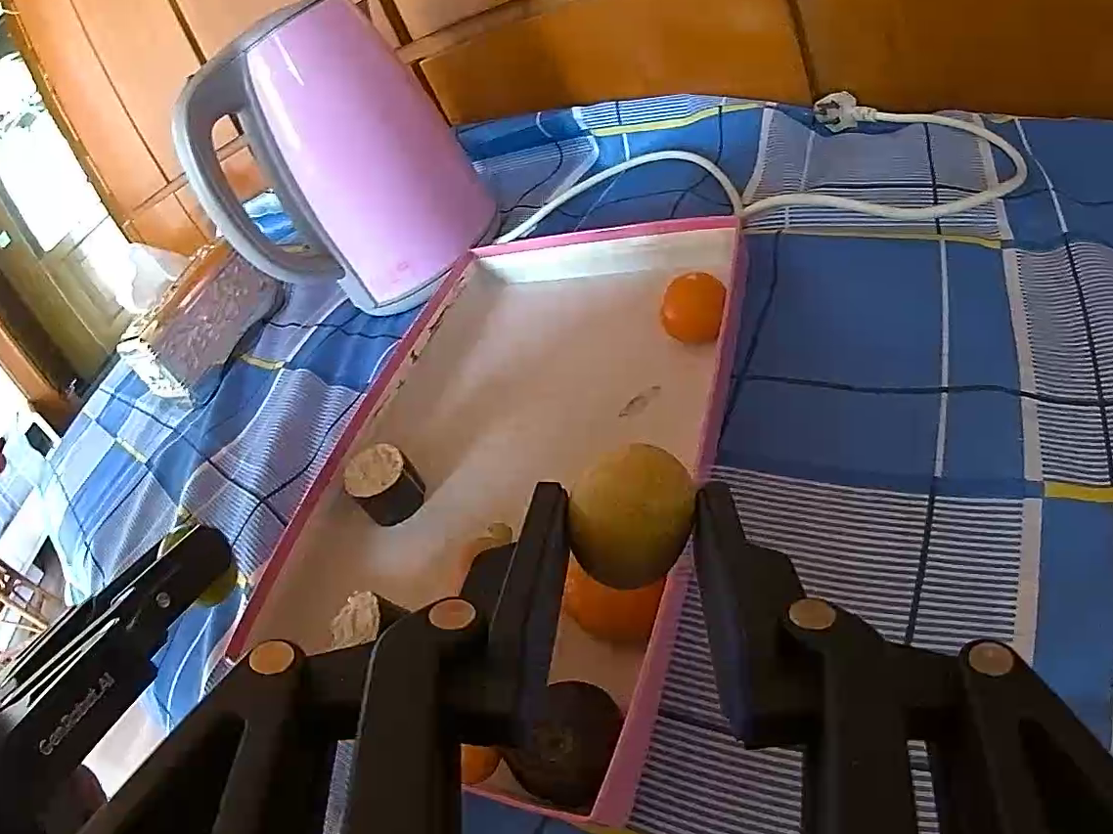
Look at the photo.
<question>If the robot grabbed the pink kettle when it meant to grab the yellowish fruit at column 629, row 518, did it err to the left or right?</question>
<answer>left</answer>
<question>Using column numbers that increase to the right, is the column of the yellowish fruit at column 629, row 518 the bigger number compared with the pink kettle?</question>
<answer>yes</answer>
